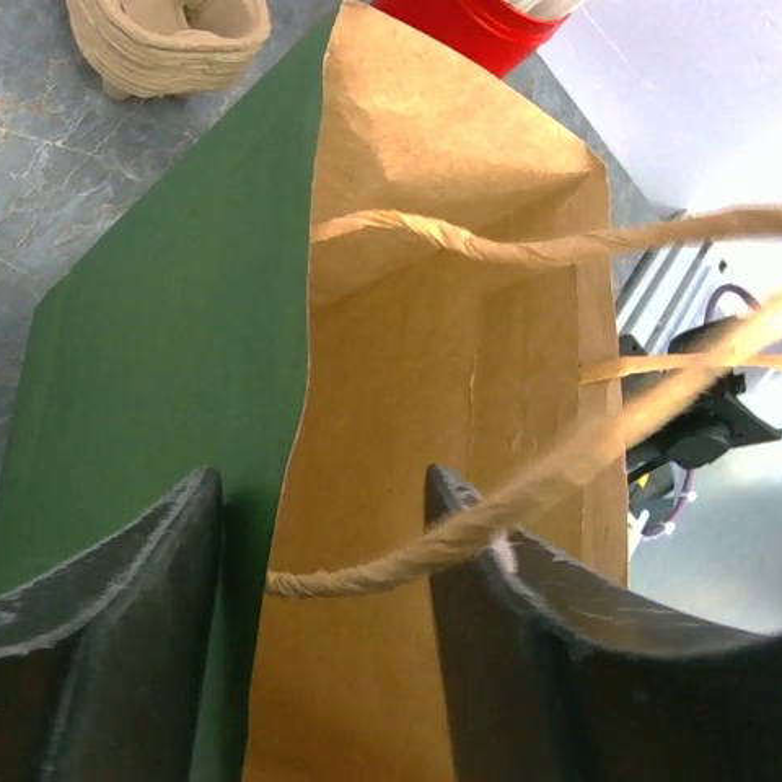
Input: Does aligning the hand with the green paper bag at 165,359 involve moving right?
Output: No
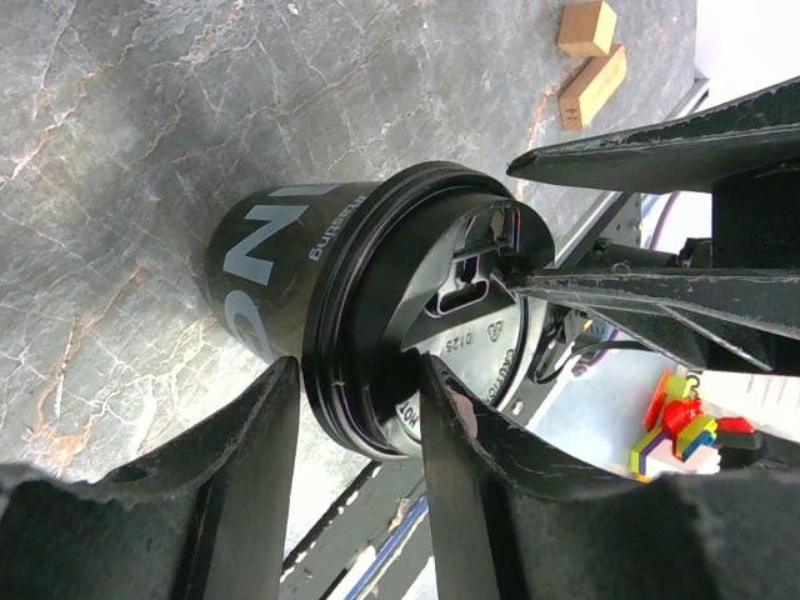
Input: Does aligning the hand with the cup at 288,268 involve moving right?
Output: No
